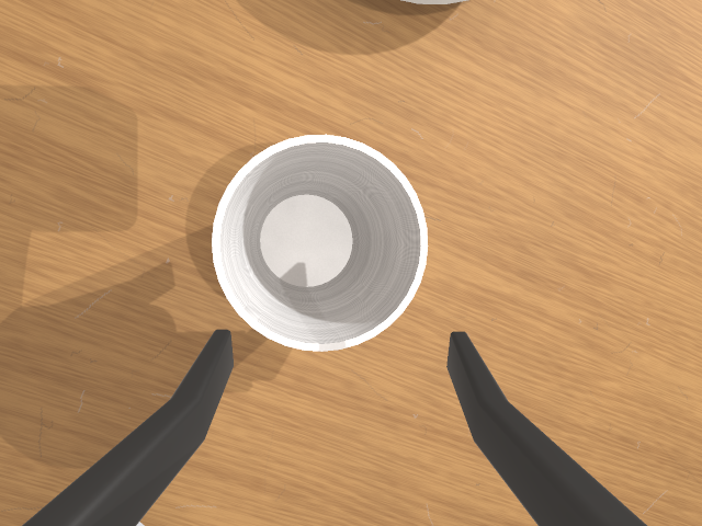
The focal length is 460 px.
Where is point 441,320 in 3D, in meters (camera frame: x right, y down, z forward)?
(0.056, 0.036, 0.284)

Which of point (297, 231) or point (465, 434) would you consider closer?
point (297, 231)

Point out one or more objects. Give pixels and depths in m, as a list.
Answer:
- cup (319, 242): 0.264 m

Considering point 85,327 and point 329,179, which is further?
point 85,327

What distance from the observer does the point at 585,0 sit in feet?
0.94

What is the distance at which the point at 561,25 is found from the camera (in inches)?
11.24

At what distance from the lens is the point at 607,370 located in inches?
12.07

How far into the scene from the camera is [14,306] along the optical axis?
0.797 ft

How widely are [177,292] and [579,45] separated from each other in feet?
0.94

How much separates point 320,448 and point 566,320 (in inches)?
6.97

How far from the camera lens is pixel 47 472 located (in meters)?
0.25

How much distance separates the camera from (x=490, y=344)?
29.1cm

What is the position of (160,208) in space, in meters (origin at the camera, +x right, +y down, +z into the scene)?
(-0.105, -0.030, 0.252)

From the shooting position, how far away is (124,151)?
0.25 m

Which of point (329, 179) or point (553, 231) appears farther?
point (553, 231)

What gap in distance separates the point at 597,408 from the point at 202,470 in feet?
0.84

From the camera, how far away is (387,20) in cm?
26.7

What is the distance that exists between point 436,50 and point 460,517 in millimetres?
292
